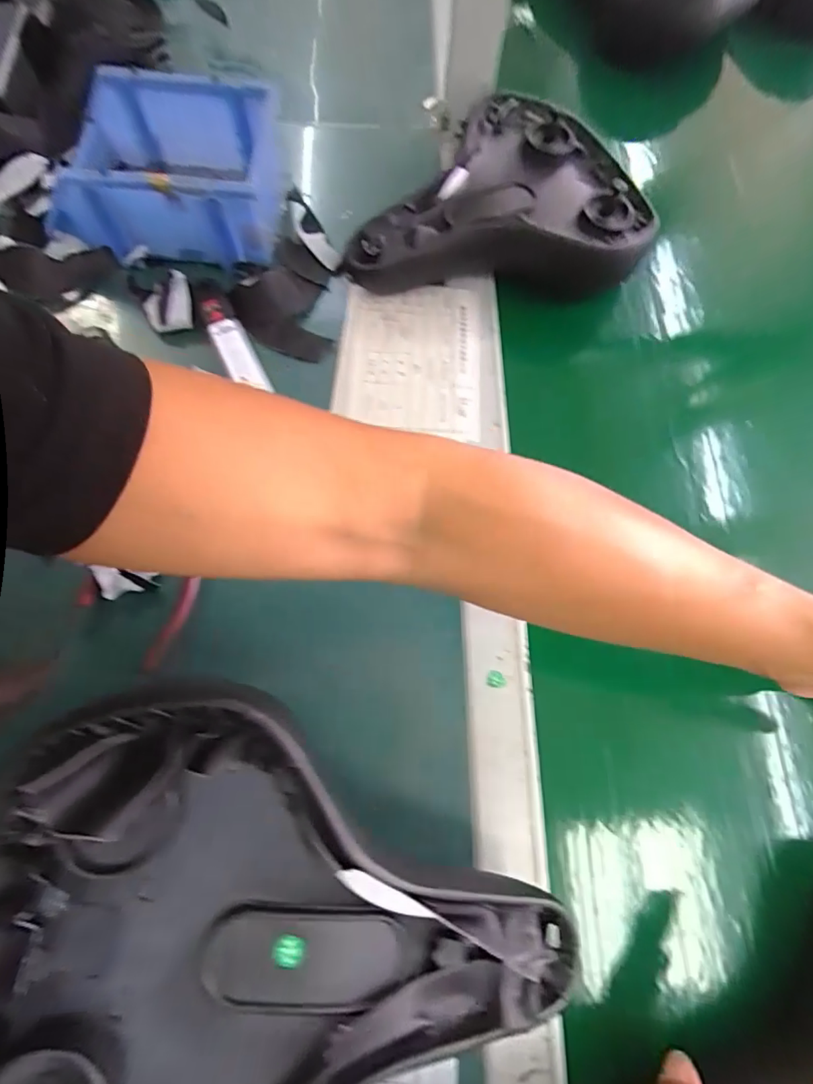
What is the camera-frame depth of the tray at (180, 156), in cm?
39.8
